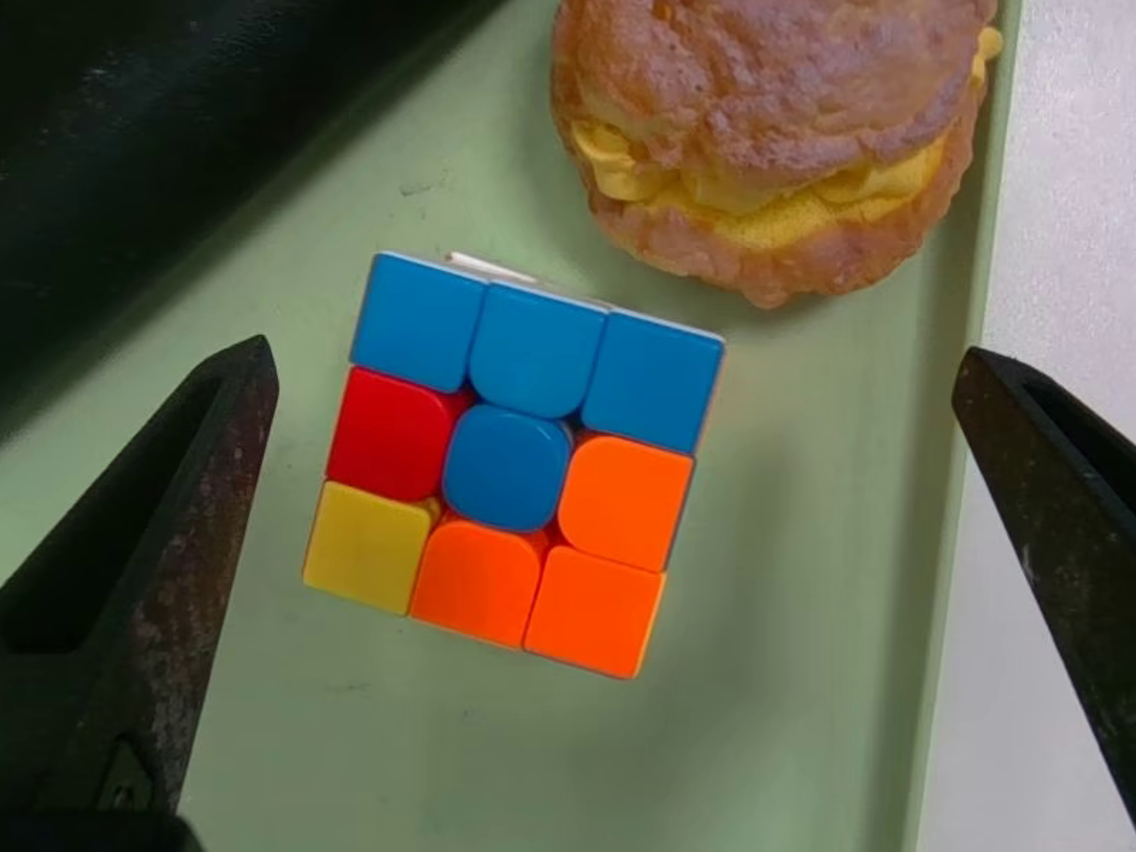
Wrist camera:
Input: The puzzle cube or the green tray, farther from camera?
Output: green tray
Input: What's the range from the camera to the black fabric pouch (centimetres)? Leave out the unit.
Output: 16.1
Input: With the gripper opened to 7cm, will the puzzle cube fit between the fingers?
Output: Yes.
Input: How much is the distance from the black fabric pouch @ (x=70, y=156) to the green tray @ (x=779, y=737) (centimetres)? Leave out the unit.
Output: 18.1
